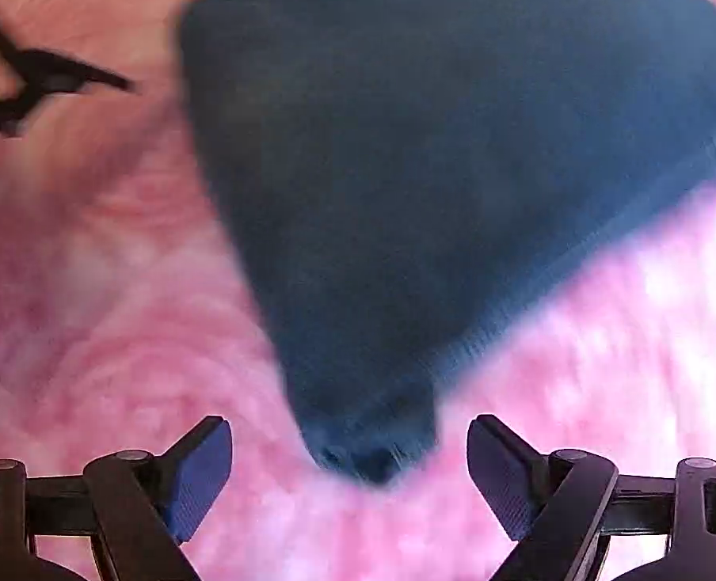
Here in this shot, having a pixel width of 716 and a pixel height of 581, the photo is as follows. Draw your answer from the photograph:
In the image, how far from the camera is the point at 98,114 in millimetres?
299

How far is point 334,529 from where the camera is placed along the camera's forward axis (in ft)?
0.71

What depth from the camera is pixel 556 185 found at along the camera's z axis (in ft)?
0.87

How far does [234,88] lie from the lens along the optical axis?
0.30 meters

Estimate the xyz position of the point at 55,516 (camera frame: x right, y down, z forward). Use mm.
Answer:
(-46, 35, 78)

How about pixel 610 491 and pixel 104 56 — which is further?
pixel 104 56

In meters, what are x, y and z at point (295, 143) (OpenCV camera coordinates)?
(-0.030, -0.071, 0.281)

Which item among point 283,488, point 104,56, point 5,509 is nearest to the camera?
point 5,509

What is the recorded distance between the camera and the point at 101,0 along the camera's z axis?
356mm

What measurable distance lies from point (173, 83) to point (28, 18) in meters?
0.16

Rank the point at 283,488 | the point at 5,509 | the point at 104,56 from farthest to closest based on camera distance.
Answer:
1. the point at 104,56
2. the point at 283,488
3. the point at 5,509

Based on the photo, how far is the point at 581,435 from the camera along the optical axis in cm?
23.5

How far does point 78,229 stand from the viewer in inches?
10.52

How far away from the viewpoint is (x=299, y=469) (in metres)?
0.23

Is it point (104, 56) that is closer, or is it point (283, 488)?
point (283, 488)

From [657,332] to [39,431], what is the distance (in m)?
0.28

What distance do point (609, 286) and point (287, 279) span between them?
0.495ft

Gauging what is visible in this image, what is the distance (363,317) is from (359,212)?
5.0cm

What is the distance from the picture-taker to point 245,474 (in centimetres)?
22.4

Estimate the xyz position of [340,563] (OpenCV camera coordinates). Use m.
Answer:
(-0.006, 0.104, 0.209)

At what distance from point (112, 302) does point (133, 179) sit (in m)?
0.07

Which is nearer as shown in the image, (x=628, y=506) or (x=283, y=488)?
(x=628, y=506)

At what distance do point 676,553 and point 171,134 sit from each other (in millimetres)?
292
